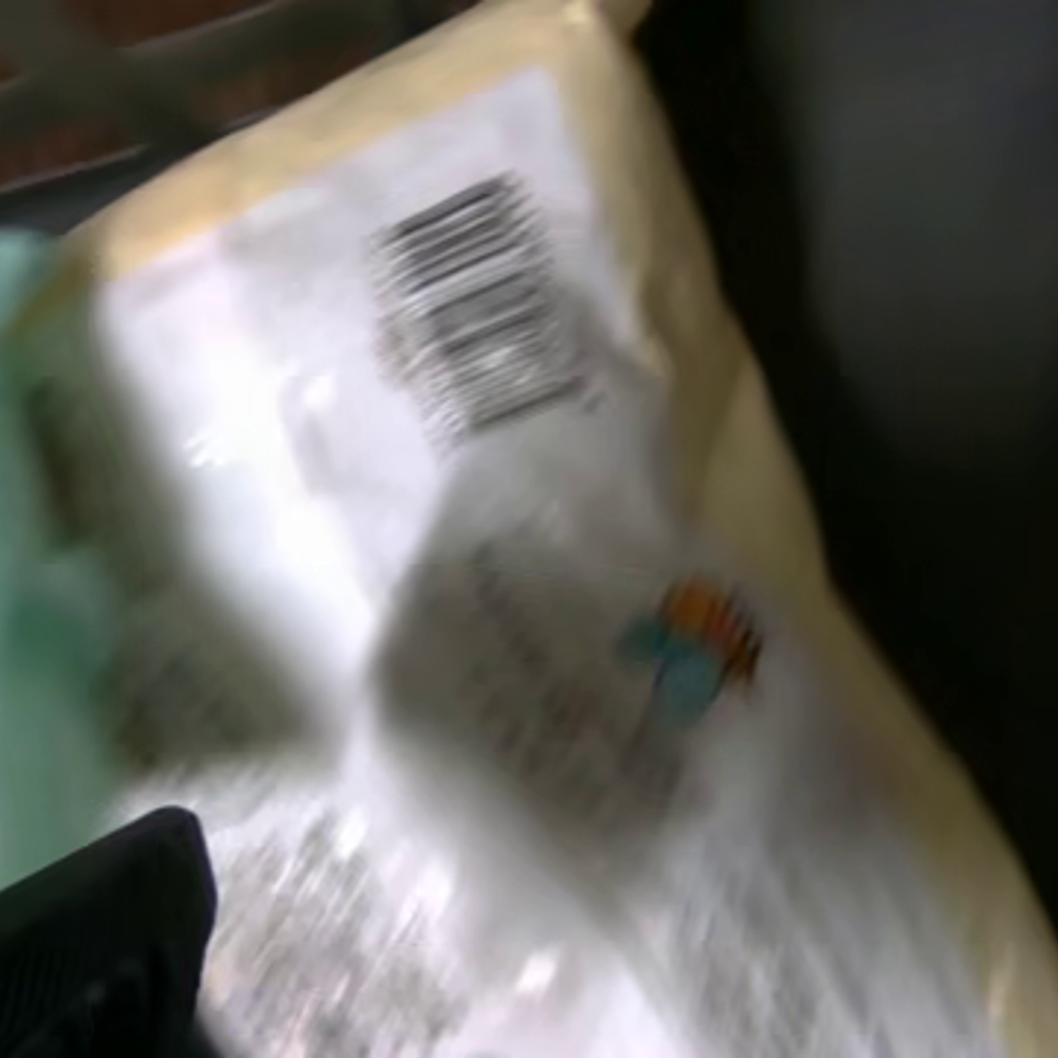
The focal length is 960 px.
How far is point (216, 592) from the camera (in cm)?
11.7
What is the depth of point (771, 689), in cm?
10.9
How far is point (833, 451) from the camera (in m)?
0.148
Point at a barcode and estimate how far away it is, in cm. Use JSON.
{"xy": [465, 268], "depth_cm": 10.6}
